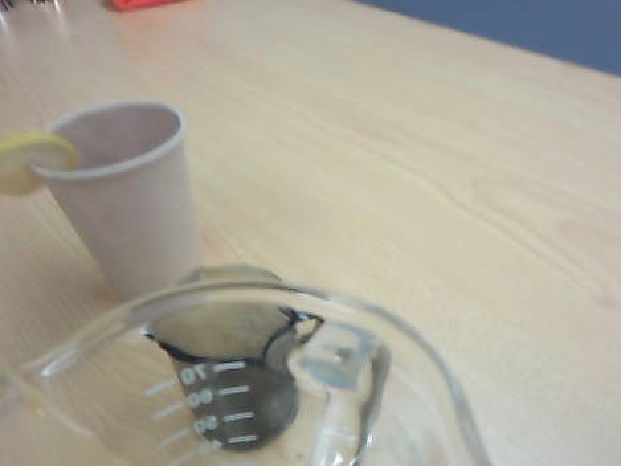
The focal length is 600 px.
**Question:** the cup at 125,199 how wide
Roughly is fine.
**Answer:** Approximately 6 centimeters.

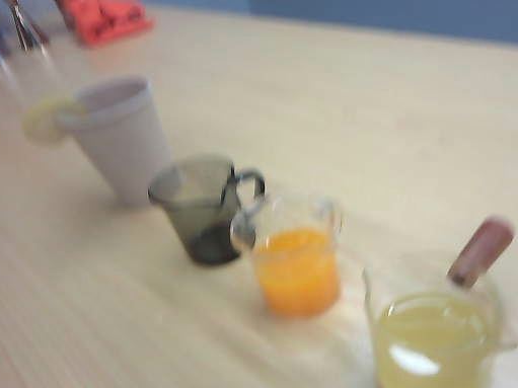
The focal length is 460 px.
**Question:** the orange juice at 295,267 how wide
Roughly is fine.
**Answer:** Approximately 5 centimeters.

